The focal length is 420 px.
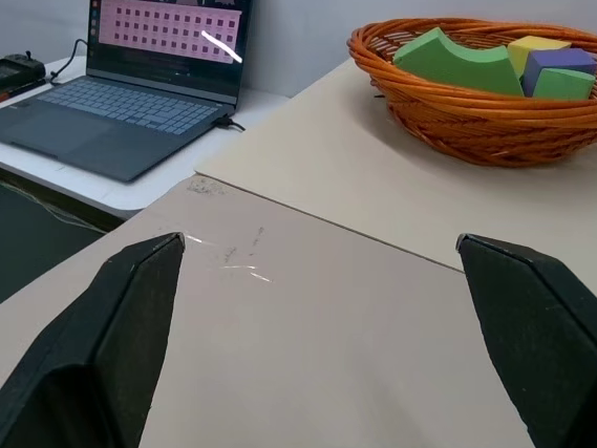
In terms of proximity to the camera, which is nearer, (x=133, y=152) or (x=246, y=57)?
(x=133, y=152)

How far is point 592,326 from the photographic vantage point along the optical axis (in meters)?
0.064

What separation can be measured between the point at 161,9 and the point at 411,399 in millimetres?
668

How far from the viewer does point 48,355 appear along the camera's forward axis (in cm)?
5.9

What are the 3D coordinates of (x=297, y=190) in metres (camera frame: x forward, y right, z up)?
(0.324, -0.001, 0.026)

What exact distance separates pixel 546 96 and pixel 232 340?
0.363 metres

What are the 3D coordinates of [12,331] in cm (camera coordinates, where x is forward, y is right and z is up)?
(20.3, -14.5, -5.5)

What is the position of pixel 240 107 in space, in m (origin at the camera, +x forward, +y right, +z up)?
(0.641, -0.090, 0.182)

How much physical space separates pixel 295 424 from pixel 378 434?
36mm

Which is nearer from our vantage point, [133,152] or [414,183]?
[414,183]

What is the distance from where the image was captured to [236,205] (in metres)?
0.304

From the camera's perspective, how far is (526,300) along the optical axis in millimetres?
78

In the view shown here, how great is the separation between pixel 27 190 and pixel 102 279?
20.57 inches

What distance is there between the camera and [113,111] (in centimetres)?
60.4

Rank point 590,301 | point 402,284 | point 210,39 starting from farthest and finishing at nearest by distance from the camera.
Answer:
point 210,39 → point 402,284 → point 590,301

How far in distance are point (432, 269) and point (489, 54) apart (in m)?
0.244

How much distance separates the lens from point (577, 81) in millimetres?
366

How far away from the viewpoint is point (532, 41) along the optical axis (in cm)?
44.3

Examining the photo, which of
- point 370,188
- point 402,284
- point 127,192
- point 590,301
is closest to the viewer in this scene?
point 590,301

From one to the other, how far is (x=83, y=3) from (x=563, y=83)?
30.50 inches

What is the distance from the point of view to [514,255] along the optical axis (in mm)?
83

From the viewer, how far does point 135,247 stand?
0.282 ft

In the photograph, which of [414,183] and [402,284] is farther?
[414,183]
